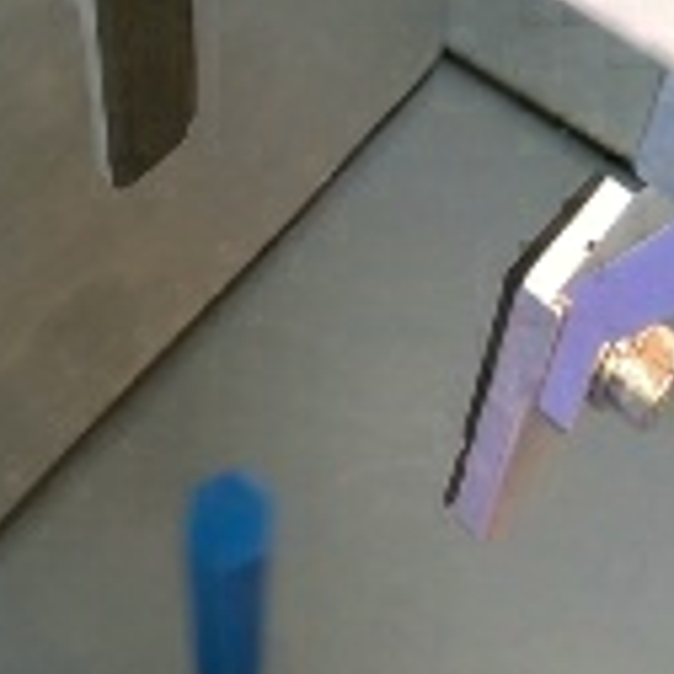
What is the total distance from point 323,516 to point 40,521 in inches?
4.29

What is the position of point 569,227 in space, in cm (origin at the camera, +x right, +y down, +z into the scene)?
(3.1, -1.1, 11.9)

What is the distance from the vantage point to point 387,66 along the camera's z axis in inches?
17.52

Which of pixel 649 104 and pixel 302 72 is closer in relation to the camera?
pixel 302 72

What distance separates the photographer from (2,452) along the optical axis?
0.980ft

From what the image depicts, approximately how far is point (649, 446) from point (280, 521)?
15.4 cm

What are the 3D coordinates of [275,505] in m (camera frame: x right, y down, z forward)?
(-0.024, 0.049, 0.322)

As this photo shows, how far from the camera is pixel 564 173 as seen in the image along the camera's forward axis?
1.444 ft

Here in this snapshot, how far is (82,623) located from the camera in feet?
0.944

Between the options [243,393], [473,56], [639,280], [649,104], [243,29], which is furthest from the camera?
[473,56]

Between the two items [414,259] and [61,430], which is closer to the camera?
[61,430]

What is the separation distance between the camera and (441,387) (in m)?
0.360

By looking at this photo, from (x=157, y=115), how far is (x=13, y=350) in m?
0.194

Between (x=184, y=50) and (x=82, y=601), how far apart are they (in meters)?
0.200

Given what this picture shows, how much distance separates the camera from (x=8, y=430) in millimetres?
301

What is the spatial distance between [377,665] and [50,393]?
144mm

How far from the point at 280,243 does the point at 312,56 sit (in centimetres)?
6.9

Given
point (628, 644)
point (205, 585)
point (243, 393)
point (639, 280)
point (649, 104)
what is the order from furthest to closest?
point (649, 104) > point (243, 393) > point (628, 644) > point (205, 585) > point (639, 280)

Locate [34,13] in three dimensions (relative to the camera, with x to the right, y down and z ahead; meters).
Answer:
(-0.115, -0.092, 0.319)

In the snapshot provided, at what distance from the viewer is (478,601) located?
308mm

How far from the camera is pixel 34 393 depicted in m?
0.309

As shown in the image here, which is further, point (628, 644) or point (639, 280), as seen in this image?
point (628, 644)

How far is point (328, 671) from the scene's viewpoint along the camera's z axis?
28.8 cm
